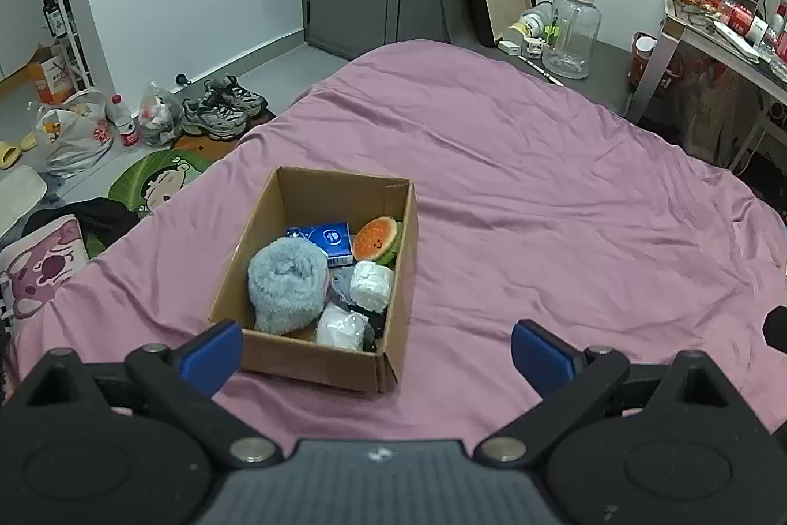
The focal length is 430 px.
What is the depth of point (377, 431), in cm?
35.0
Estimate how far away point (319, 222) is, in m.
0.501
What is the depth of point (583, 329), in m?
0.409
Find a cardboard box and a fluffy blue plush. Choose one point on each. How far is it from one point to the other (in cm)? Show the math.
Cardboard box: pixel (297, 197), depth ≈ 47.9 cm
Fluffy blue plush: pixel (288, 275), depth ≈ 39.3 cm
Gap across the image ≈ 7.8 cm
Depth gap = 47.9 - 39.3 = 8.6 cm
Straight-line distance = sqrt(gap across the image^2 + depth gap^2) = sqrt(7.8^2 + 8.6^2) = 11.6 cm
